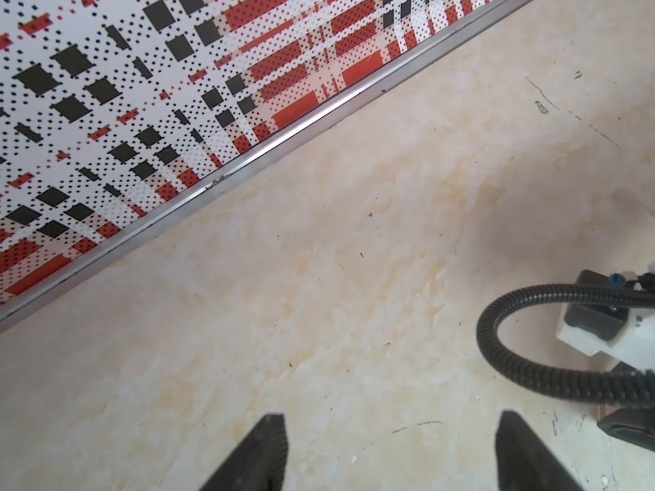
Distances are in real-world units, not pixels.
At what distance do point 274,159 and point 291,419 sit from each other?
288 mm

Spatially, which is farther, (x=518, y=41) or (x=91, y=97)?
(x=518, y=41)

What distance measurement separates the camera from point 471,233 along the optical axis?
38.5 centimetres

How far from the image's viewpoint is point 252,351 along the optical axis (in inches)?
15.52

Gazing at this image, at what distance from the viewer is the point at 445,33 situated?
515mm

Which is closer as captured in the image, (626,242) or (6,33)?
(6,33)

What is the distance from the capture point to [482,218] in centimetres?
38.8

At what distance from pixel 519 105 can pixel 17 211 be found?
0.58 metres

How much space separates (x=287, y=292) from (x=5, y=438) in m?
0.30

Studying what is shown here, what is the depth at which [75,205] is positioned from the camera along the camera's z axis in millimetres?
455

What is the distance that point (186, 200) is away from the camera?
489 mm

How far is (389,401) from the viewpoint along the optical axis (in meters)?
0.35

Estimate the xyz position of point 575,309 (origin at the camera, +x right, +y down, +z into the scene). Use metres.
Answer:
(0.165, 0.040, 0.214)

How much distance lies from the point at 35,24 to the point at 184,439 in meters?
0.35

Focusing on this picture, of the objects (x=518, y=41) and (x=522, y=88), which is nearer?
(x=522, y=88)

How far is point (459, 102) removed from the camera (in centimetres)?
44.9

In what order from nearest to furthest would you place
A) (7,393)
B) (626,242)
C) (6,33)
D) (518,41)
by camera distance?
(6,33)
(626,242)
(7,393)
(518,41)

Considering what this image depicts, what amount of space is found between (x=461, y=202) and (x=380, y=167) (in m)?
0.11

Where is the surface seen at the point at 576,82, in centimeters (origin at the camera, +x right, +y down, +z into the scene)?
(33.6, -20.6, 42.3)

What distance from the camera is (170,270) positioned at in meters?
0.45

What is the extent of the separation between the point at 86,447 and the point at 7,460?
0.08 m

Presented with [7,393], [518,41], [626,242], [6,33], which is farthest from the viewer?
[518,41]

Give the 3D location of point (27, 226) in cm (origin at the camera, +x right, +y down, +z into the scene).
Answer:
(-31.2, -2.1, 44.3)
